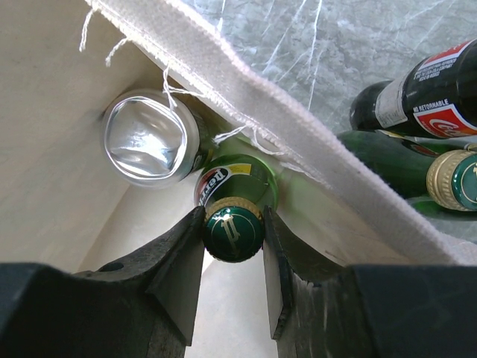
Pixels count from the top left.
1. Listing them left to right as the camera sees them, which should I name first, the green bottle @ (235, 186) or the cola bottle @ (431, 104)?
the green bottle
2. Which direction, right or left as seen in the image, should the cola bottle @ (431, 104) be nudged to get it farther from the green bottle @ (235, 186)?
right
